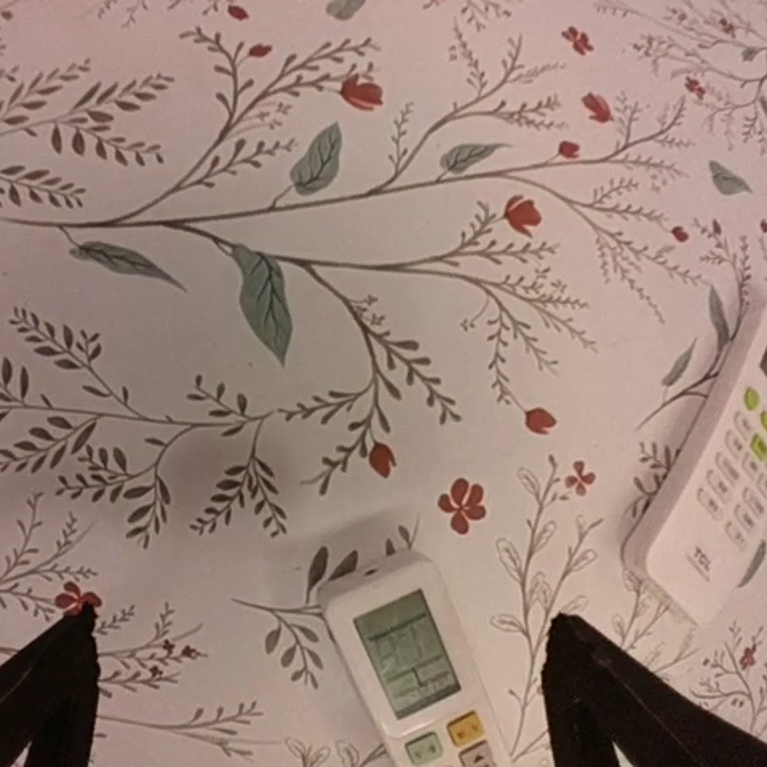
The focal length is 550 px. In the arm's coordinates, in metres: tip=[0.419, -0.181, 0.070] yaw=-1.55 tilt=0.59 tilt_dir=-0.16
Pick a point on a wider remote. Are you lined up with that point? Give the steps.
Wider remote: pixel (732, 464)
Where the gripper would land: (296, 573)
Error right in the image ≈ 0.163 m
Error up in the image ≈ 0.027 m
Image right, in the arm's axes = (cos(yaw), sin(yaw)) = (cos(-1.55), sin(-1.55)) = (0.021, -1.000)
Image up, in the arm's axes = (-sin(yaw), cos(yaw)) = (1.000, 0.021)
Move = error right × image right + error up × image up = 0.163 × (0.021, -1.000) + 0.027 × (1.000, 0.021) = (0.030, -0.162) m
Target = tip + move = (0.419, -0.181) + (0.030, -0.162) = (0.449, -0.343) m
Distance to move = √(0.030² + (-0.162)²) = 0.165 m
Lined up (within 0.02 m)? 0.165 ≥ 0.02, so no
